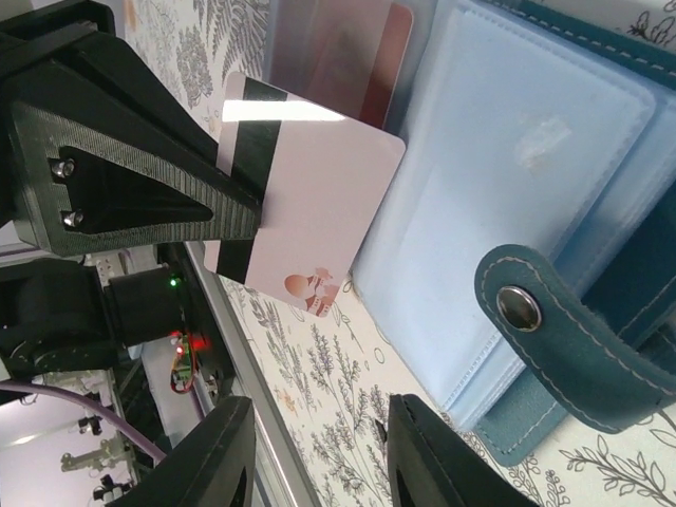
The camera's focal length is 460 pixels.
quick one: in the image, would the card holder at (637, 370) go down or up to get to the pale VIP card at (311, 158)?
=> Up.
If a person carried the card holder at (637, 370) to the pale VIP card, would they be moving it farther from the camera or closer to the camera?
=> Farther.
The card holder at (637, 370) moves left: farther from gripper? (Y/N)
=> N.
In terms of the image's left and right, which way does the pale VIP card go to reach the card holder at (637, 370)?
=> Right.
